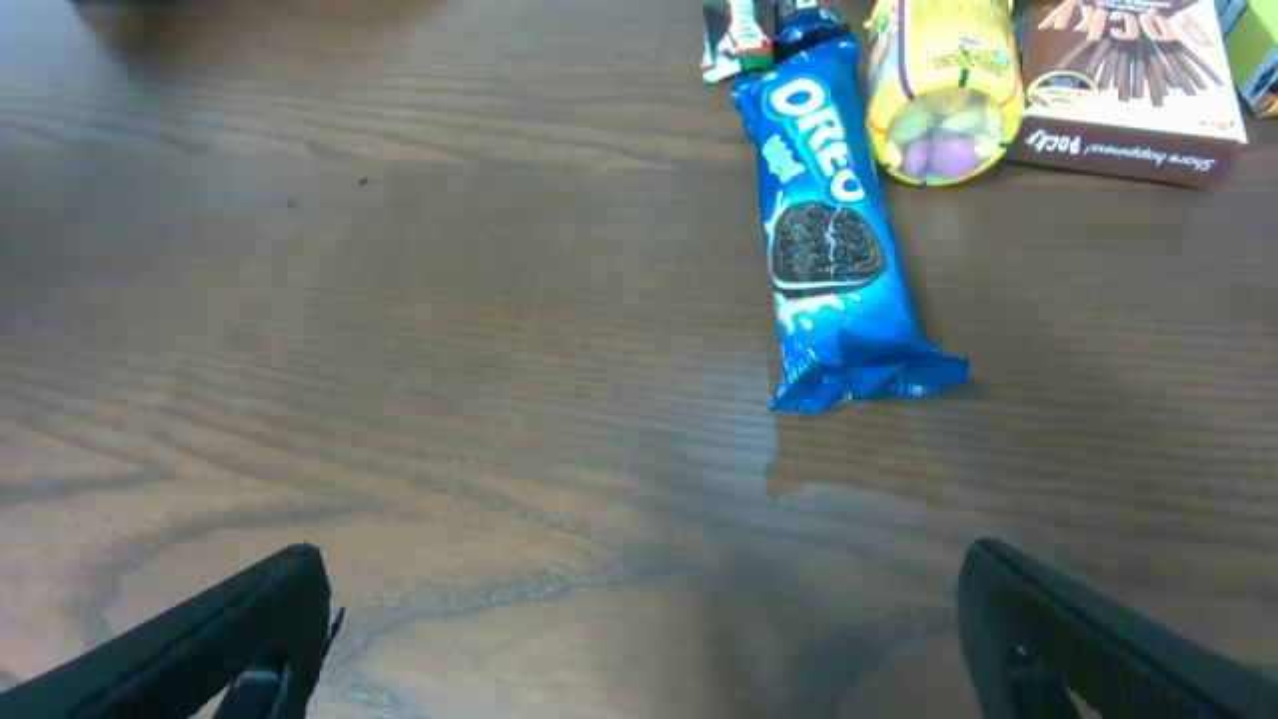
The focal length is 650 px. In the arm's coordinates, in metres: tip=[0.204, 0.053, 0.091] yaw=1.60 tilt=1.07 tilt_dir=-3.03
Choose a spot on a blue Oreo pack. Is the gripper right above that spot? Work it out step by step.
Blue Oreo pack: pixel (859, 356)
Going straight down, the gripper lands at: (686, 703)
Error right in the image ~ 0.059 m
Error up in the image ~ 0.089 m
Image right, in the arm's axes = (cos(yaw), sin(yaw)) = (cos(1.60), sin(1.60)) = (-0.029, 1.000)
Image up, in the arm's axes = (-sin(yaw), cos(yaw)) = (-1.000, -0.029)
Move = error right * image right + error up * image up = 0.059 * (-0.029, 1.000) + 0.089 * (-1.000, -0.029) = (-0.091, 0.056) m
Target = tip + move = (0.204, 0.053) + (-0.091, 0.056) = (0.113, 0.109) m
Distance to move = sqrt((-0.091)**2 + 0.056**2) = 0.107 m
Lined up (within 0.02 m)? 0.107 >= 0.02, so no
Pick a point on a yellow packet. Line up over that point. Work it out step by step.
Yellow packet: pixel (947, 96)
Going straight down, the gripper lands at: (686, 703)
Error right in the image ~ 0.108 m
Error up in the image ~ 0.190 m
Image right, in the arm's axes = (cos(yaw), sin(yaw)) = (cos(1.60), sin(1.60)) = (-0.029, 1.000)
Image up, in the arm's axes = (-sin(yaw), cos(yaw)) = (-1.000, -0.029)
Move = error right * image right + error up * image up = 0.108 * (-0.029, 1.000) + 0.190 * (-1.000, -0.029) = (-0.193, 0.102) m
Target = tip + move = (0.204, 0.053) + (-0.193, 0.102) = (0.011, 0.155) m
Distance to move = sqrt((-0.193)**2 + 0.102**2) = 0.218 m
Already lined up (within 0.02 m)? 0.218 >= 0.02, so no
